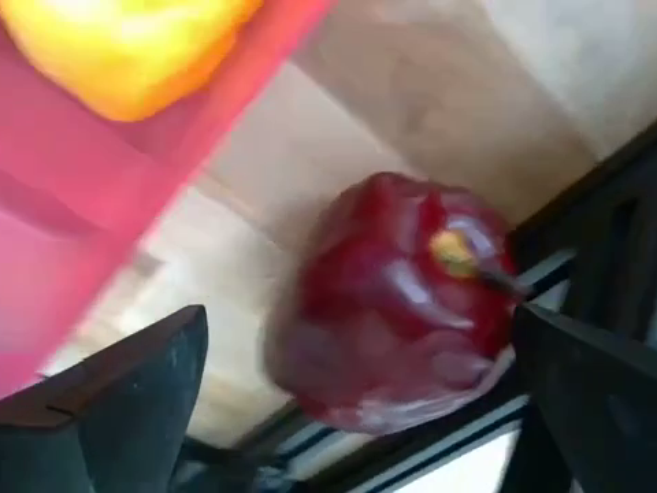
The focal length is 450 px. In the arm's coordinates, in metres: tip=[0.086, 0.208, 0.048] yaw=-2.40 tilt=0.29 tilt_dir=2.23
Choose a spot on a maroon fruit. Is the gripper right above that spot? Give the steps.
Maroon fruit: at (393, 304)
Where the gripper would land: (370, 315)
Gap right in the image ~ 0.005 m
Gap up in the image ~ 0.004 m
Image right, in the arm's axes = (cos(yaw), sin(yaw)) = (cos(-2.40), sin(-2.40)) = (-0.737, -0.675)
Image up, in the arm's axes = (-sin(yaw), cos(yaw)) = (0.675, -0.737)
Move = gap right * image right + gap up * image up = 0.005 * (-0.737, -0.675) + 0.004 * (0.675, -0.737) = (-0.001, -0.006) m
Target = tip + move = (0.086, 0.208) + (-0.001, -0.006) = (0.085, 0.202) m
Distance to move = sqrt((-0.001)**2 + (-0.006)**2) = 0.006 m
Lined up (within 0.02 m)? 0.006 < 0.02, so yes
